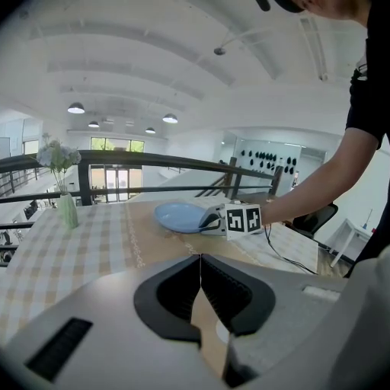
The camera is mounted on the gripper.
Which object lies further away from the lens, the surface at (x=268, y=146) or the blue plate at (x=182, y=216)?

the surface at (x=268, y=146)

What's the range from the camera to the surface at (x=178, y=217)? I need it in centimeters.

52 centimeters

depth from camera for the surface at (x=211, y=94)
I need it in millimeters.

3306 millimeters

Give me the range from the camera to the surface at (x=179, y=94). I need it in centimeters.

330 centimeters

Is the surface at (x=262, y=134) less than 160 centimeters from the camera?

no

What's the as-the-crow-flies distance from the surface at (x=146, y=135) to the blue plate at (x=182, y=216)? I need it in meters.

6.07 meters

